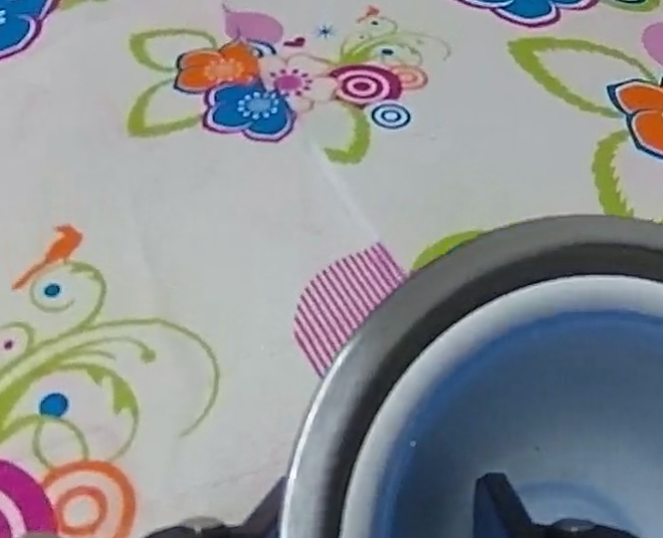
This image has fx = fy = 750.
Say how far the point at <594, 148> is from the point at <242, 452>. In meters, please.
Around 0.188 m, point to point.
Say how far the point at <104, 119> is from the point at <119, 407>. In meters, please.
Around 0.129 m, point to point.
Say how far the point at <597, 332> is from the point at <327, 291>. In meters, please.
Around 0.109 m, point to point.
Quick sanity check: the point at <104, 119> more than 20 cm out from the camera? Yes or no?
yes
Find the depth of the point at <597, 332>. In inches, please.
5.5 in or so.
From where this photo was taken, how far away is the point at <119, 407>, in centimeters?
Around 20.6 cm.
